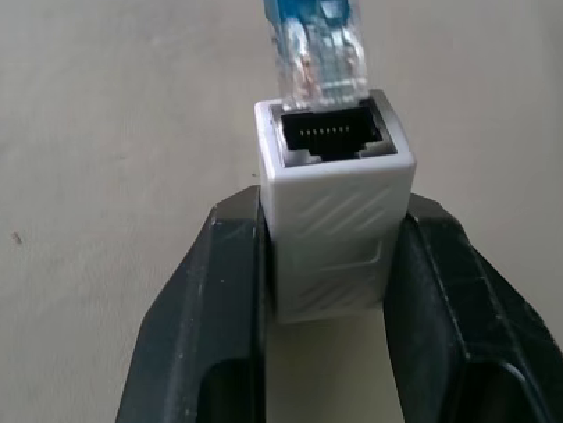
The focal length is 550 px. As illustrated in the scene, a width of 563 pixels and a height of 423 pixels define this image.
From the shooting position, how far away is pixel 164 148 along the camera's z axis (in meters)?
0.107

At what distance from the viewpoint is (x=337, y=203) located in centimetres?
7.5

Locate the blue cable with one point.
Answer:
[307, 13]

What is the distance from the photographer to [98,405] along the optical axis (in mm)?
88

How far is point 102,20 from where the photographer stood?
0.113m

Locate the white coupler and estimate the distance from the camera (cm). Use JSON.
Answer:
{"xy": [330, 205], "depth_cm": 7.5}

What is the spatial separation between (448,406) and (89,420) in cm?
5.5

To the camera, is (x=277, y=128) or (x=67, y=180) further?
(x=67, y=180)

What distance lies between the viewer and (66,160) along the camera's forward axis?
10.1 cm

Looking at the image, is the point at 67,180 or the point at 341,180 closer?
the point at 341,180

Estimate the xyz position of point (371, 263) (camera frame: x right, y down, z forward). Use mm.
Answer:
(14, 8, 84)

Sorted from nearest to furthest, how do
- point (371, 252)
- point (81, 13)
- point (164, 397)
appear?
point (164, 397)
point (371, 252)
point (81, 13)

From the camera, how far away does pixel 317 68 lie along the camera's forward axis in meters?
0.072

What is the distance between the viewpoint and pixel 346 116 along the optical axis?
7.5 centimetres

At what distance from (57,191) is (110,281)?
0.019 metres

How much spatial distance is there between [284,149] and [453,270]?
0.027 metres

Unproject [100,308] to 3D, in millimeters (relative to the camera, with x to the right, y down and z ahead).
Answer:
(-30, 16, 93)

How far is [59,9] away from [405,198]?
8.4 centimetres

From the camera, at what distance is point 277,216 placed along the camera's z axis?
0.075 m
